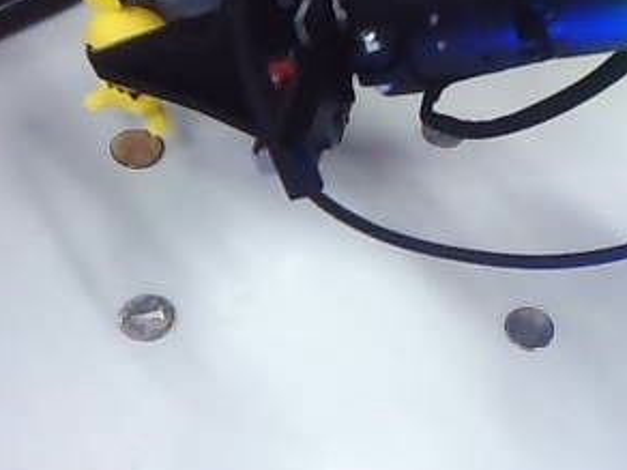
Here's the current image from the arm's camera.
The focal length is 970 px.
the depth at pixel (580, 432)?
Around 13.2 inches.
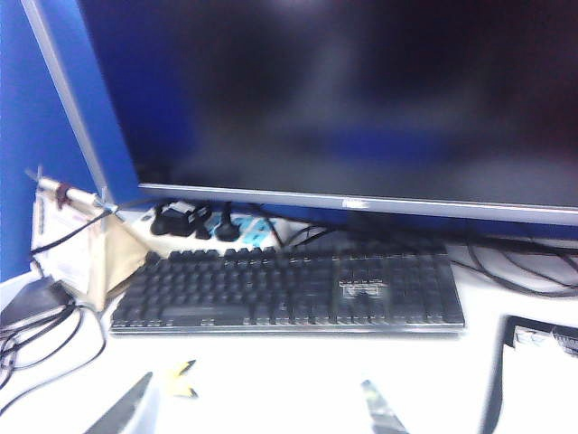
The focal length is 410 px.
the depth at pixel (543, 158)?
Around 14.7 inches.
